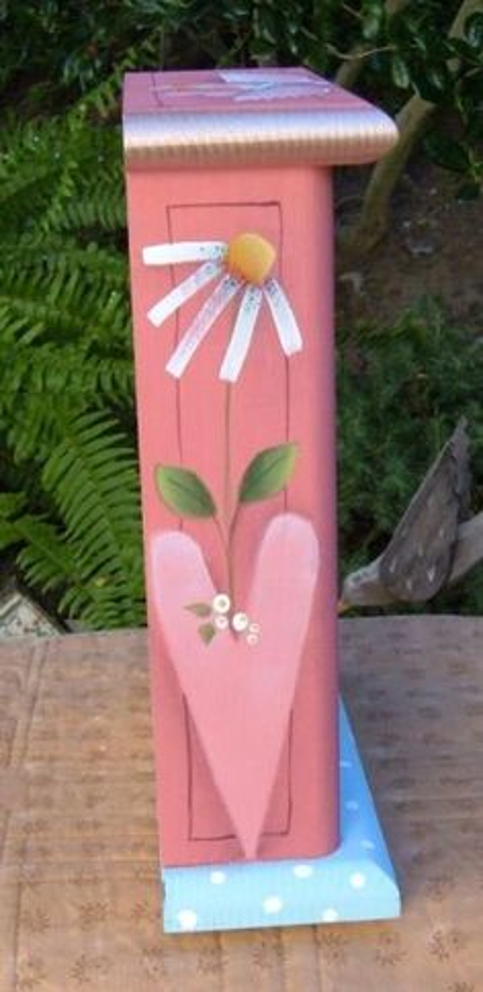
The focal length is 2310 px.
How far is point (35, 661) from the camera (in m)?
1.049
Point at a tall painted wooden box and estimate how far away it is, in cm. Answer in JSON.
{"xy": [242, 451], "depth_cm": 80.6}
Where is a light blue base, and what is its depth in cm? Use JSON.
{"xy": [297, 878], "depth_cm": 84.6}
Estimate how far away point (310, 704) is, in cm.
83.8
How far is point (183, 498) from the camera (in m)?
0.809
